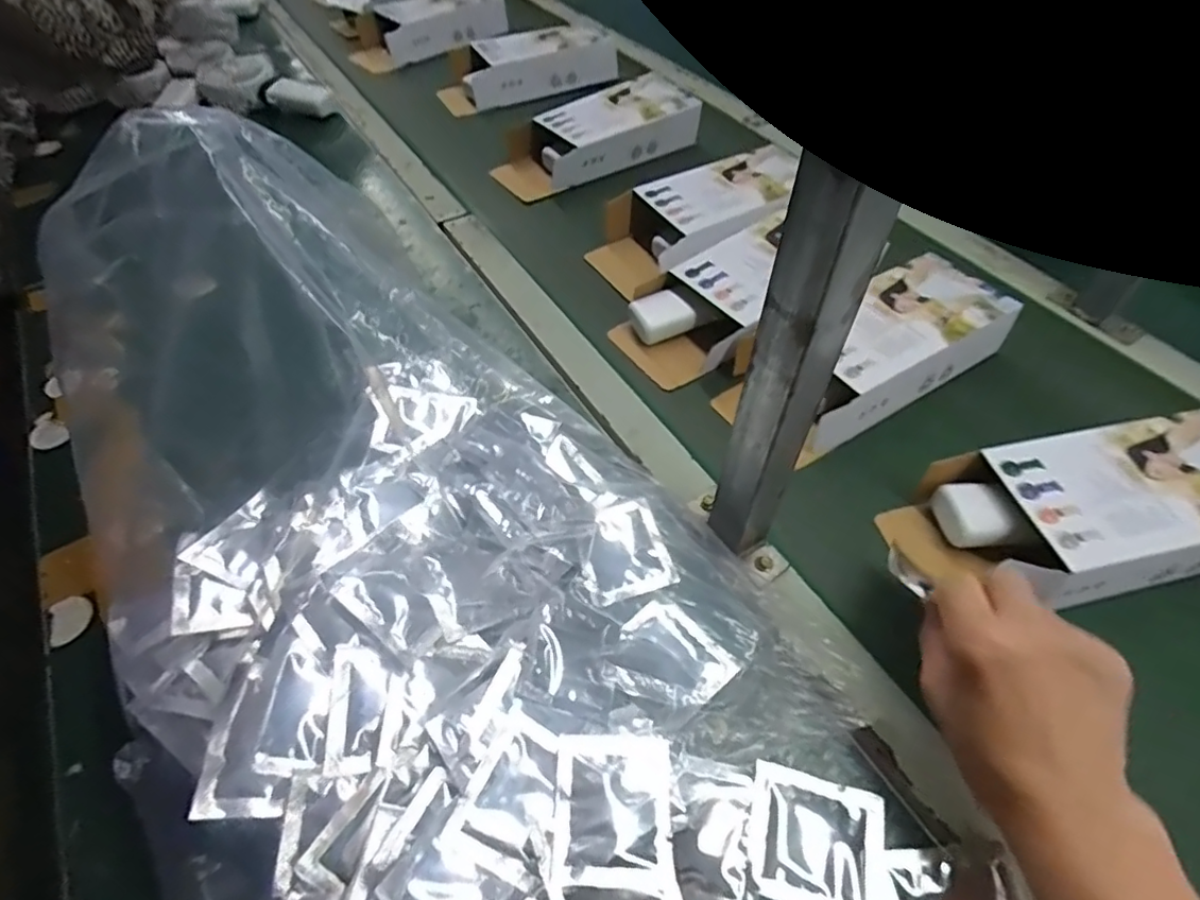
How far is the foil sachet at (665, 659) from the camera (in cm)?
38.7
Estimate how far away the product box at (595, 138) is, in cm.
78.4
